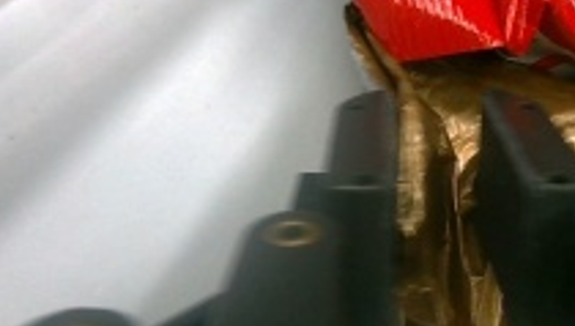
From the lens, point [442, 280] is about 9 cm away.
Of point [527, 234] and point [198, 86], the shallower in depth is point [527, 234].
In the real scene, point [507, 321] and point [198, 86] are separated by 8 cm, point to point.
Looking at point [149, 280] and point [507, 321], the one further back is point [149, 280].
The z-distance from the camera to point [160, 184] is 12 cm.
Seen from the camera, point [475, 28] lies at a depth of 11 cm.
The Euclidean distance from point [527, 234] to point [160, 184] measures 7 cm.
